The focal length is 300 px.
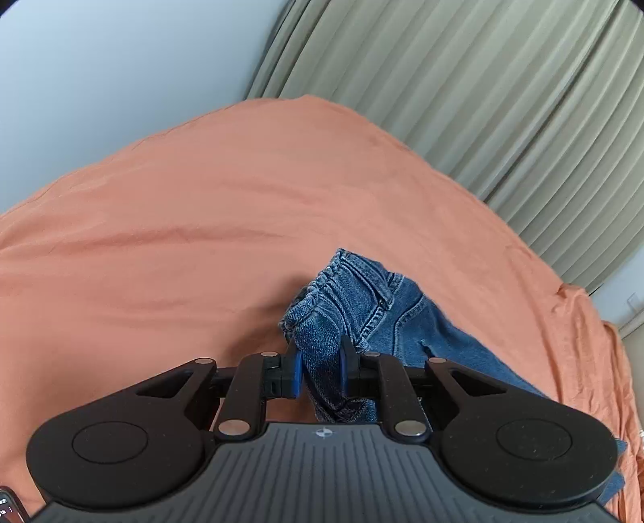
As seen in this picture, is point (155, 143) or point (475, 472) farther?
point (155, 143)

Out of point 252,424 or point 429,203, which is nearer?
point 252,424

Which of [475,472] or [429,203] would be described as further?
[429,203]

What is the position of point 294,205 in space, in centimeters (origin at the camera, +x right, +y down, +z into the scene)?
(-3.5, -7.2, 33.9)

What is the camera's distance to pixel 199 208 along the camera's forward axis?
25.6cm

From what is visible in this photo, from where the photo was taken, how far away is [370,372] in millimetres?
102

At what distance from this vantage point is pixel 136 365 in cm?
15.0

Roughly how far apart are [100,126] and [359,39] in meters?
1.080

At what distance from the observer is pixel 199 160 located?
299 millimetres

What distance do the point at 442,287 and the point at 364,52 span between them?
3.886 ft

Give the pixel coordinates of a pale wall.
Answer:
(101,68)

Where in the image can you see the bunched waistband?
(322,354)

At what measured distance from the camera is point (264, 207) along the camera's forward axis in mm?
308

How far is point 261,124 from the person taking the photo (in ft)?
1.432

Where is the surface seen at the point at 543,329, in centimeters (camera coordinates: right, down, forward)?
(47.4, 13.1, 52.8)

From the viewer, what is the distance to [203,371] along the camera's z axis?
0.285ft

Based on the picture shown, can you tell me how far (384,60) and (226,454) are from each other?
1426mm

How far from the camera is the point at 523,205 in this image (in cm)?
130.8

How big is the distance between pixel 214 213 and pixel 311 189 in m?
0.156
